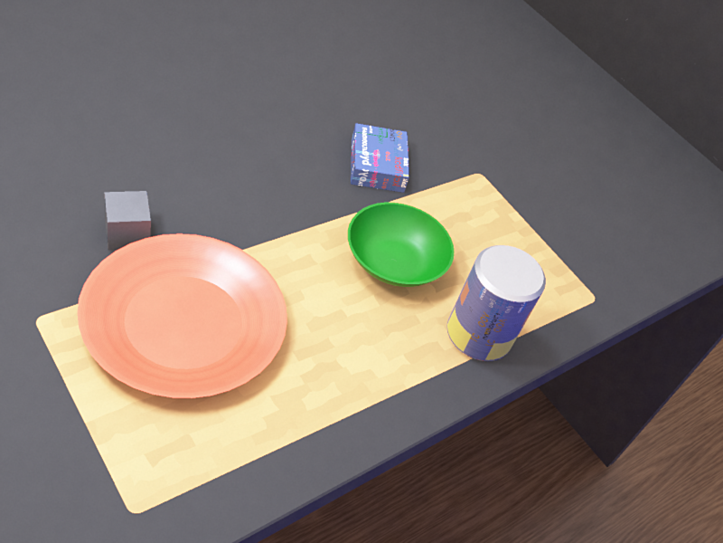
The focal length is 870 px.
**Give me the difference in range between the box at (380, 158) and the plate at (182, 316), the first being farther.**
18.5 centimetres

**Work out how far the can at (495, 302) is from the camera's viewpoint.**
84.9 centimetres

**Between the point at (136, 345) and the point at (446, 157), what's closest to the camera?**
the point at (136, 345)

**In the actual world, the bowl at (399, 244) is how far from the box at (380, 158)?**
12.3 centimetres

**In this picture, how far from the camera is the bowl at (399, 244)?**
100.4 centimetres

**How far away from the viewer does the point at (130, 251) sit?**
89.6 centimetres

